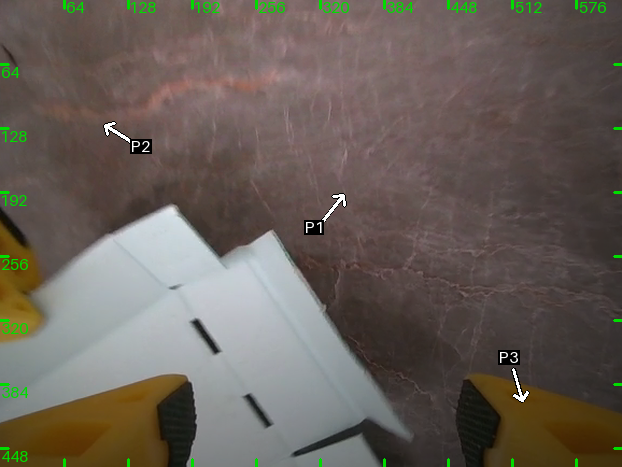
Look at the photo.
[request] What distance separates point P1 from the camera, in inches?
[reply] approx. 8.6 in
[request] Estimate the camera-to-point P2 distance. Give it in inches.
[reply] approx. 10.7 in
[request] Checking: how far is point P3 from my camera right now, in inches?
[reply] approx. 3.0 in
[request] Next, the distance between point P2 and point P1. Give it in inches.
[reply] approx. 6.5 in
